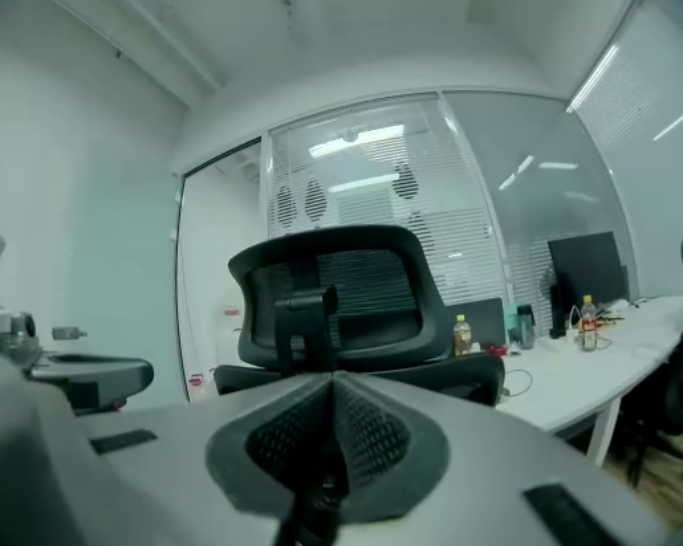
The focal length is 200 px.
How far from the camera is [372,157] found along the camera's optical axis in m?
1.147

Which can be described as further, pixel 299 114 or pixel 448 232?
pixel 299 114

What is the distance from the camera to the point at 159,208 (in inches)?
50.62

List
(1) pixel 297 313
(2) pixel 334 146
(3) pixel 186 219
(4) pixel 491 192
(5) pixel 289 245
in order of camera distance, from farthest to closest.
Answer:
(3) pixel 186 219 → (2) pixel 334 146 → (4) pixel 491 192 → (5) pixel 289 245 → (1) pixel 297 313

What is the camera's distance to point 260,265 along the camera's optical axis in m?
0.258

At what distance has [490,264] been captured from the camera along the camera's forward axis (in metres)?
0.949

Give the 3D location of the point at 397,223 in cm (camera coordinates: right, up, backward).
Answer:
(31.0, 27.5, -107.8)

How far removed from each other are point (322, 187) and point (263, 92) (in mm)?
1309

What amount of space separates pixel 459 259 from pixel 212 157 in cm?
201.9

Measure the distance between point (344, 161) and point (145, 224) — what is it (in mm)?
1618

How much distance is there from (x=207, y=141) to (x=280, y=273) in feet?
6.858

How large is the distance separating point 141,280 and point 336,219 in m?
1.533

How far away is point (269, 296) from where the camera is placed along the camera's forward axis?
0.273 m

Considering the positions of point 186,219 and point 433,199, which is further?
point 186,219

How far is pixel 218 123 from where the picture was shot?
4.793ft

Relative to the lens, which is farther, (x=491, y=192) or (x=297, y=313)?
(x=491, y=192)

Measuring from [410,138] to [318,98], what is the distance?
0.788m

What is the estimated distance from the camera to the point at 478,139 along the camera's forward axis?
3.309 ft

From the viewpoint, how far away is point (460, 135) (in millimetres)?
1034

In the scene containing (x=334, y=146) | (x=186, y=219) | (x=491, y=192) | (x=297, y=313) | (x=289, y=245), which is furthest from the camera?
(x=186, y=219)

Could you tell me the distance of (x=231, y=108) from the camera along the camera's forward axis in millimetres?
1457

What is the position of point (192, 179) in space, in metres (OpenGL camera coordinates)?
(-1.437, 0.926, -1.556)

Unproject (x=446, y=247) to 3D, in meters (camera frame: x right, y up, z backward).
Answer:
(0.561, 0.138, -1.010)
